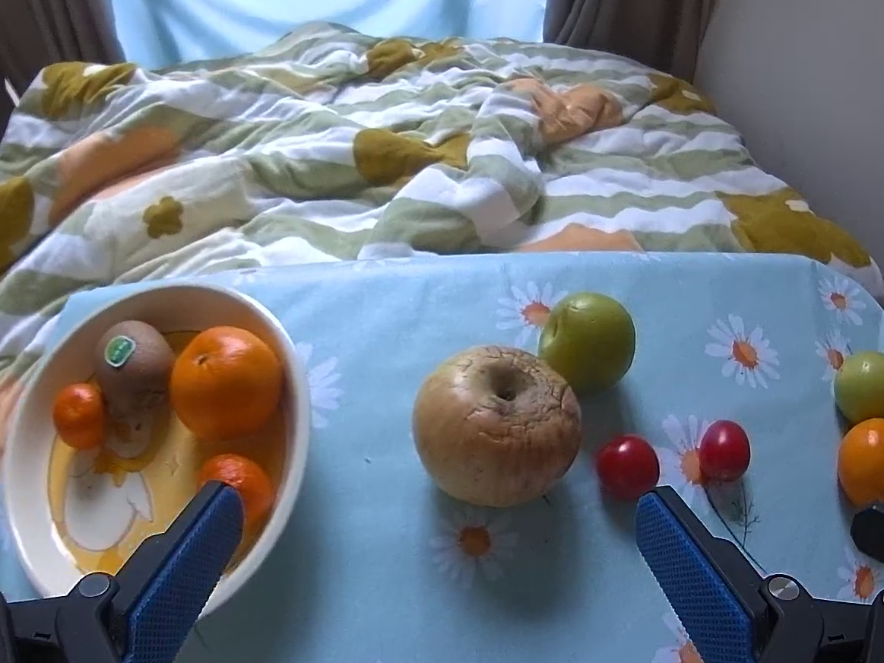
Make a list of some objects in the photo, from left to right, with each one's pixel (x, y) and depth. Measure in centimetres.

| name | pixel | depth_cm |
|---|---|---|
| orange fruit | [80, 415] | 19.7 |
| brown kiwi | [134, 361] | 21.1 |
| orange fruit | [226, 383] | 19.6 |
| orange fruit | [256, 490] | 18.7 |
| yellow onion | [494, 426] | 17.3 |
| green apple | [589, 339] | 22.0 |
| red cherry tomato | [628, 467] | 20.4 |
| red cherry tomato | [723, 450] | 20.8 |

